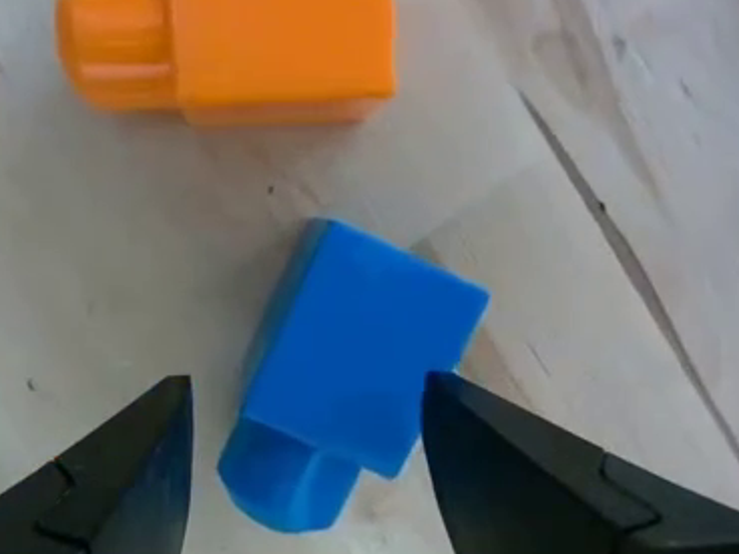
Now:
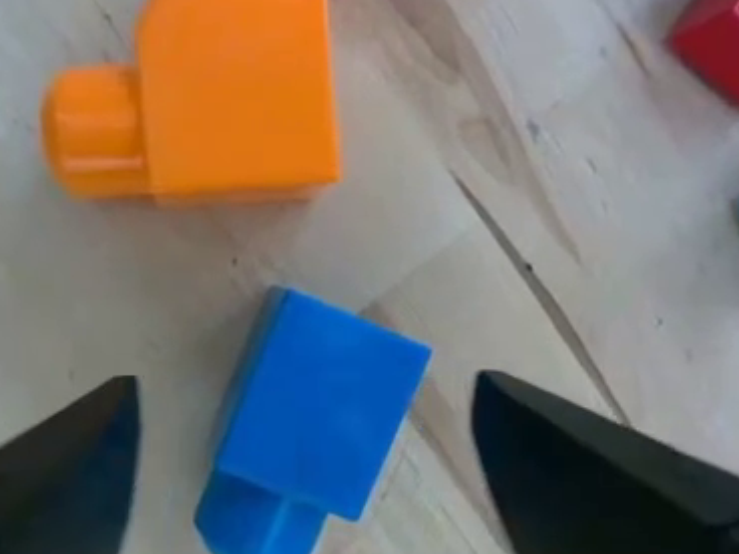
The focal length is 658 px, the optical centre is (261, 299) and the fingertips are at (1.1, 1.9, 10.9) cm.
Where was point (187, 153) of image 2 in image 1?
[220, 60]
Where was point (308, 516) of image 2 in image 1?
[341, 471]
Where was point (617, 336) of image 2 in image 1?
[697, 287]
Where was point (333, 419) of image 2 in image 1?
[372, 370]
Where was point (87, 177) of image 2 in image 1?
[107, 86]
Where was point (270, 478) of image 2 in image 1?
[302, 430]
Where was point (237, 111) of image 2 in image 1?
[280, 11]
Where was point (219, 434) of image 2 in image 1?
[247, 379]
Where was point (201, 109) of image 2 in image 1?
[238, 7]
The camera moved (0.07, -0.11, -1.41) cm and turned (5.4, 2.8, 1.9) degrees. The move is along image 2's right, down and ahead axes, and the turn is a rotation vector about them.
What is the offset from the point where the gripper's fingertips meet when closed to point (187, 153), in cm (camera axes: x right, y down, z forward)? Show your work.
Same point in image 1: (220, 60)
Lens distortion: small
With the camera's turn undone = (220, 60) rotated by (-5.4, -2.8, -1.9) degrees = (183, 129)
Disparity in y = 129 − 153 = -24 px
Pixels from centre = 129 − 299 = -170 px
Depth = (focal length × move down − pixels from centre × move ahead) / disparity = (658 × (-0.11) − (-170) × (-1.41)) / (-24) = (-72.38 − 239.7) / (-24) = -312.08 / (-24) = 13.0 cm
Right of the camera = (x − centre x) × depth / focal length = (187 − 261) × 13.0 / 658 = -1.5 cm
Down from the camera = (y − centre y) × depth / focal length = (153 − 299) × 13.0 / 658 = -2.9 cm
From the fingertips = (right, down, depth) − fingertips = (-1.5, -2.9, 13.0) − (1.1, 1.9, 10.9) = (-2.6, -4.8, 2.1) cm
Is that point where the fingertips would close? no
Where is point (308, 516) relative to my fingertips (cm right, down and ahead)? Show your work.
Same point in image 1: (341, 471)
Lens distortion: small
With the camera's turn undone = (341, 471) rotated by (-5.4, -2.8, -1.9) degrees = (317, 536)
Disparity in y = 536 − 516 = 20 px
Pixels from centre = 536 − 299 = 237 px
Depth = (focal length × move down − pixels from centre × move ahead) / disparity = (658 × (-0.11) − 237 × (-1.41)) / 20 = (-72.38 − (-334.17)) / 20 = 261.79 / 20 = 13.1 cm
Right of the camera = (x − centre x) × depth / focal length = (308 − 261) × 13.1 / 658 = 0.9 cm
Down from the camera = (y − centre y) × depth / focal length = (516 − 299) × 13.1 / 658 = 4.3 cm
From the fingertips = (right, down, depth) − fingertips = (0.9, 4.3, 13.1) − (1.1, 1.9, 10.9) = (-0.2, 2.4, 2.2) cm
Is that point where the fingertips would close? no
